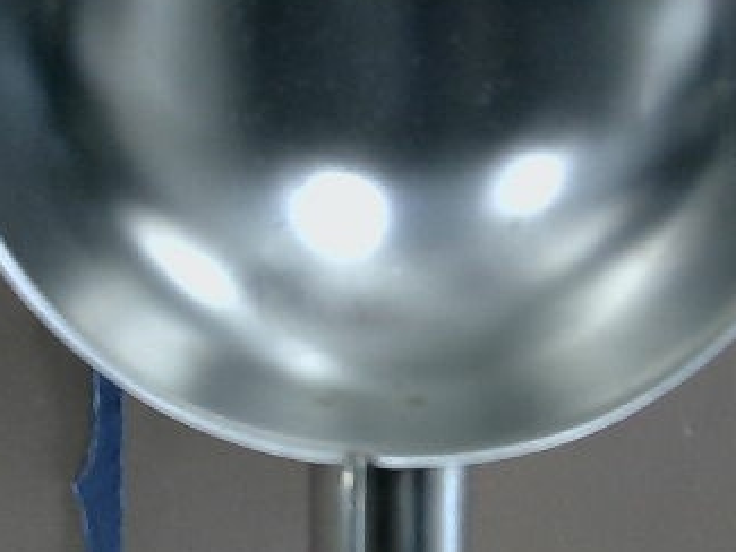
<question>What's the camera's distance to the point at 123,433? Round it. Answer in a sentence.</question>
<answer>From where the picture was taken, the point at 123,433 is about 8 inches away.</answer>
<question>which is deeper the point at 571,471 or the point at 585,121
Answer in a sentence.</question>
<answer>Between the point at 571,471 and the point at 585,121, the more distant from the lens is the point at 571,471.</answer>
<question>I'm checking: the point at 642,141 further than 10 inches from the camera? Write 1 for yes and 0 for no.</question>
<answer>0</answer>
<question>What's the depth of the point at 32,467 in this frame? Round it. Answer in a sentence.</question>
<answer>The depth at the point at 32,467 is 8 inches.</answer>
